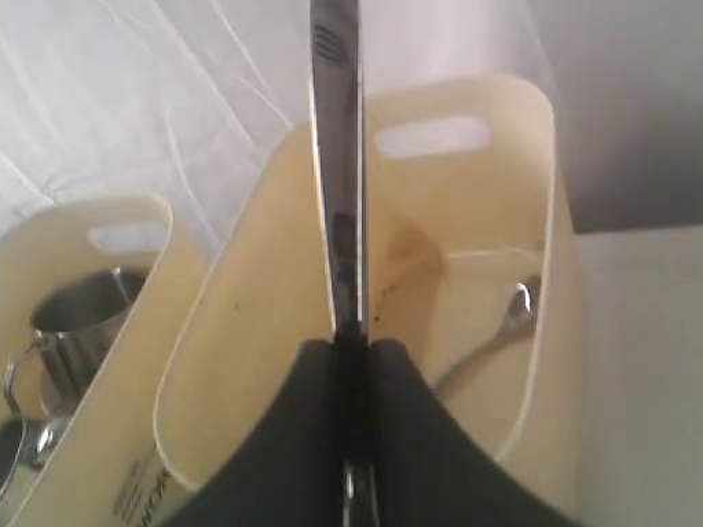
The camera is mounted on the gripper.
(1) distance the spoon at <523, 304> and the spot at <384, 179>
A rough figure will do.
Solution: 13 centimetres
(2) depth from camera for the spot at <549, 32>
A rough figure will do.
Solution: 43 centimetres
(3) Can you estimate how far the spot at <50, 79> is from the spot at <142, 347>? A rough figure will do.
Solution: 32 centimetres
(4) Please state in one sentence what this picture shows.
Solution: The picture shows a dark gripper holding a long metal utensil in front of two cream-coloured bins containing metal tableware.
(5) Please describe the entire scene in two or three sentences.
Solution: Two cream-coloured bins with handle cutouts stand in front of a wrinkled white sheet; the left one holds shiny metal items, including a cup, and the right one contains a spoon-like utensil. In the foreground, dark gripper fingers hold a long, shiny metal utensil upright over the right bin.
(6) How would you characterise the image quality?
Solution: Somewhat soft and hazy.
